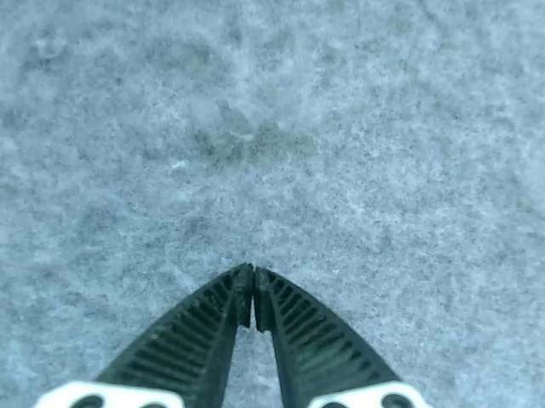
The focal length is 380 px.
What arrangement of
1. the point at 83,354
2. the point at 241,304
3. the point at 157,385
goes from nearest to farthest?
the point at 157,385 < the point at 241,304 < the point at 83,354

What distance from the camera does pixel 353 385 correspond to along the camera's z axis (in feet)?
0.261

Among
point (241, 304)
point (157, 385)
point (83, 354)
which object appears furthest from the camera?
point (83, 354)

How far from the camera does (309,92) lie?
146 mm

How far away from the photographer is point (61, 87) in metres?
0.144

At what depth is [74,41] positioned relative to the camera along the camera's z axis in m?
0.147

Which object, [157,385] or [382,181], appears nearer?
[157,385]

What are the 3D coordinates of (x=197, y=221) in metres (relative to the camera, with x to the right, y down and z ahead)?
(-0.030, 0.006, 0.138)

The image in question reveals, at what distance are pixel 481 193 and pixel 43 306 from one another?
16.1 centimetres

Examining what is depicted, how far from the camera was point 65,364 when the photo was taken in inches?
5.12

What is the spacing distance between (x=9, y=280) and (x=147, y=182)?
58 millimetres

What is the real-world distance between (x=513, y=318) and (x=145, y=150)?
14.5 cm

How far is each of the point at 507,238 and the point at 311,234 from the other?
7.1cm

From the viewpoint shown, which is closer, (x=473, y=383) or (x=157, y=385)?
(x=157, y=385)

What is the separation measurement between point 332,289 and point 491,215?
2.54 inches

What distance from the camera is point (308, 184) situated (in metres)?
0.141

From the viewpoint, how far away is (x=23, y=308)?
132mm

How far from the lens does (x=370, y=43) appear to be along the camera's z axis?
15.0cm

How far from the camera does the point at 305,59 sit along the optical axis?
14.8 centimetres

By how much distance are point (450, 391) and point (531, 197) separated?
0.076 m

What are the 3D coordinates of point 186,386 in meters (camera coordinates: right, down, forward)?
(-0.019, 0.037, 0.079)

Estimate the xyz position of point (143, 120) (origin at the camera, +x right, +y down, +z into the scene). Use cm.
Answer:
(-5.2, -3.1, 14.3)
